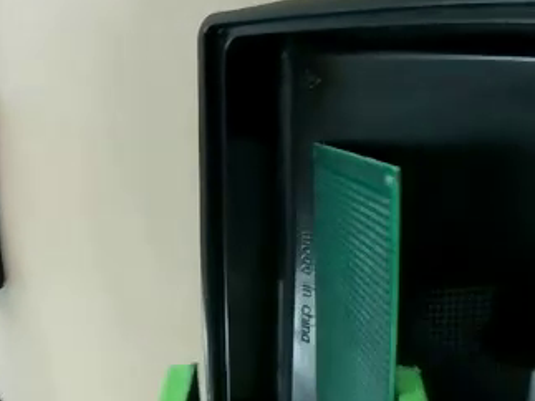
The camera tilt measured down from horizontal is 41 degrees.
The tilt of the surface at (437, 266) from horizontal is 2 degrees.
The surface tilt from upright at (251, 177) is 7 degrees.
